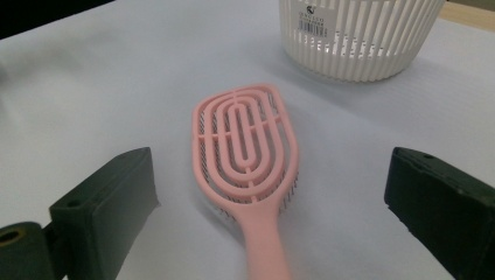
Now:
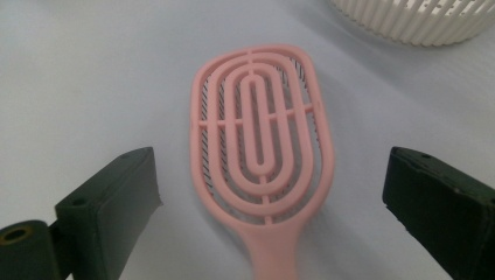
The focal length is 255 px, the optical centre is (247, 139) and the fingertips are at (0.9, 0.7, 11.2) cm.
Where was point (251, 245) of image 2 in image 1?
[242, 219]
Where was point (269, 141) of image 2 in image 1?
[250, 143]
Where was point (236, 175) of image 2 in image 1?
[227, 169]
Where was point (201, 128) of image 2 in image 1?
[200, 140]
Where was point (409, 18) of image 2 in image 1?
[345, 63]
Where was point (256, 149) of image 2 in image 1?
[241, 150]
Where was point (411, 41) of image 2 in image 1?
[353, 79]
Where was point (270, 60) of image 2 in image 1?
[249, 94]
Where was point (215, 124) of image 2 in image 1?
[210, 136]
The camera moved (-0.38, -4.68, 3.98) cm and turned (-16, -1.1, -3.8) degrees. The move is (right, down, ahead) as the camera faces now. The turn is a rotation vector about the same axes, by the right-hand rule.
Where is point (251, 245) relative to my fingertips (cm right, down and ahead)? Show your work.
In image 1: (242, 219)
Lens distortion: small
Without the rotation = (242, 219) rotated by (16, 1.1, 3.8) degrees = (244, 145)
Shift in y = 145 − 245 = -100 px
Pixels from centre = 145 − 139 = 6 px
Depth = (focal length × move down − pixels from centre × move ahead) / shift = (255 × (-4.68) − 6 × 3.98) / (-100) = (-1193.4 − 23.88) / (-100) = -1217.28 / (-100) = 12.2 cm
Right of the camera = (x − centre x) × depth / focal length = (251 − 247) × 12.2 / 255 = 0.2 cm
Down from the camera = (y − centre y) × depth / focal length = (245 − 139) × 12.2 / 255 = 5.1 cm
Offset = (right, down, depth) − fingertips = (0.2, 5.1, 12.2) − (0.9, 0.7, 11.2) = (-0.7, 4.4, 1.0) cm
Is that point where the fingertips would close? no
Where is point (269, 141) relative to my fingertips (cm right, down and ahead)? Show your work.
In image 1: (250, 143)
Lens distortion: small
Without the rotation = (250, 143) rotated by (16, 1.1, 3.8) degrees = (257, 71)
Shift in y = 71 − 141 = -70 px
Pixels from centre = 71 − 139 = -68 px
Depth = (focal length × move down − pixels from centre × move ahead) / shift = (255 × (-4.68) − (-68) × 3.98) / (-70) = (-1193.4 − (-270.64)) / (-70) = -922.76 / (-70) = 13.2 cm
Right of the camera = (x − centre x) × depth / focal length = (269 − 247) × 13.2 / 255 = 1.1 cm
Down from the camera = (y − centre y) × depth / focal length = (141 − 139) × 13.2 / 255 = 0.1 cm
Offset = (right, down, depth) − fingertips = (1.1, 0.1, 13.2) − (0.9, 0.7, 11.2) = (0.2, -0.6, 2.0) cm
Is that point where the fingertips would close? no
